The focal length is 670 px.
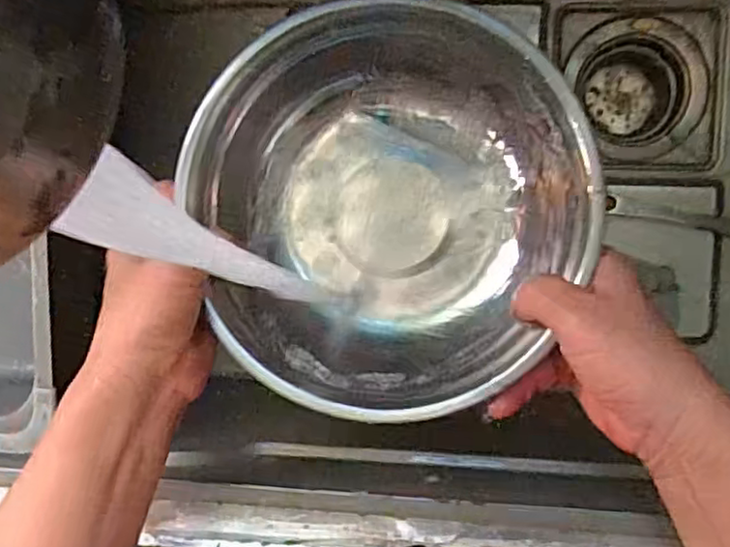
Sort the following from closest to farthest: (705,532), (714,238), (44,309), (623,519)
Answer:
(705,532), (623,519), (44,309), (714,238)

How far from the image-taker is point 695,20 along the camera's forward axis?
514 millimetres

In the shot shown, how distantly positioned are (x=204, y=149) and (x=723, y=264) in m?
0.405

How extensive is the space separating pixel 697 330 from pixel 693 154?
134 mm

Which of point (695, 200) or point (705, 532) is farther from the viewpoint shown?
point (695, 200)

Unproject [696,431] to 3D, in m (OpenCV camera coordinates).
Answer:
(0.130, 0.062, 0.264)

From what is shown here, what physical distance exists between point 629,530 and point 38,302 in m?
0.337

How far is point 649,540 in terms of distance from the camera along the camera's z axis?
32.9cm

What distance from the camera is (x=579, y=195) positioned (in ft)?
1.038

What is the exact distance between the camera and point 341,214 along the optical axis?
38.2 centimetres

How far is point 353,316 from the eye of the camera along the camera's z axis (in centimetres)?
38.0

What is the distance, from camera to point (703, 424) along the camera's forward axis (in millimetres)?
264

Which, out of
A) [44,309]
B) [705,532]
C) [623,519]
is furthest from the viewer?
[44,309]

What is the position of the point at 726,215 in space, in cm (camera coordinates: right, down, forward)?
(27.8, -4.5, 51.8)

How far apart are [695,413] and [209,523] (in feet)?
0.804

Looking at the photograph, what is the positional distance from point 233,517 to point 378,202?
0.190m

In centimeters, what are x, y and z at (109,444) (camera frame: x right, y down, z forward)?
(-11.2, 7.5, 29.3)

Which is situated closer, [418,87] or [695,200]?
[418,87]

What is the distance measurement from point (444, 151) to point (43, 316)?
245 millimetres

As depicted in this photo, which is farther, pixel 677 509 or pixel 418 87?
pixel 418 87

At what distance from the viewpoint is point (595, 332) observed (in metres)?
0.282

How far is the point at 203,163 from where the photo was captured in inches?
13.39

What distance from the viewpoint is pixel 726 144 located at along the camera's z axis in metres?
0.512
